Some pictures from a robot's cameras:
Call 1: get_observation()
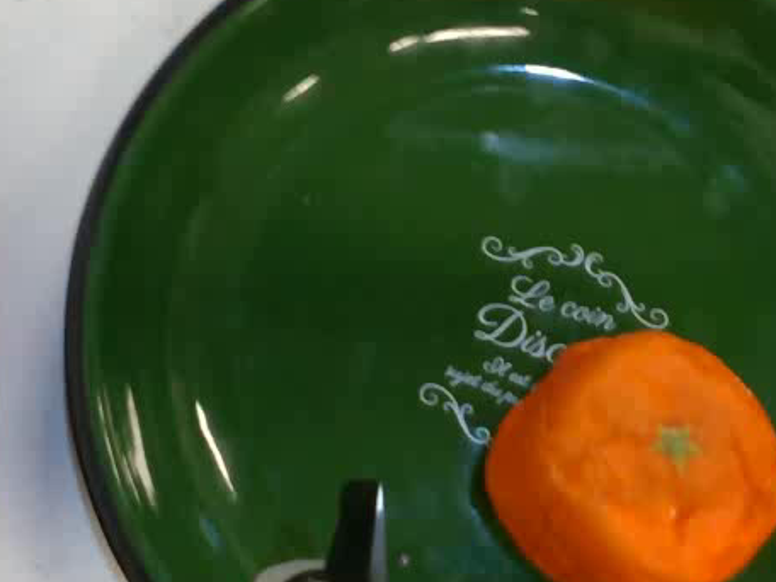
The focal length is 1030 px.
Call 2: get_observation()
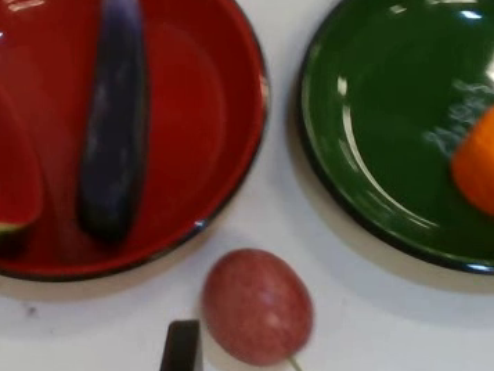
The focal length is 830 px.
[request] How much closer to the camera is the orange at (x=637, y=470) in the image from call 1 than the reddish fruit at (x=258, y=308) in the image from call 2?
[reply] 221mm.
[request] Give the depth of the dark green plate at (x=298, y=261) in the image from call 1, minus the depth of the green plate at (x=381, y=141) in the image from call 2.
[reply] -266mm.
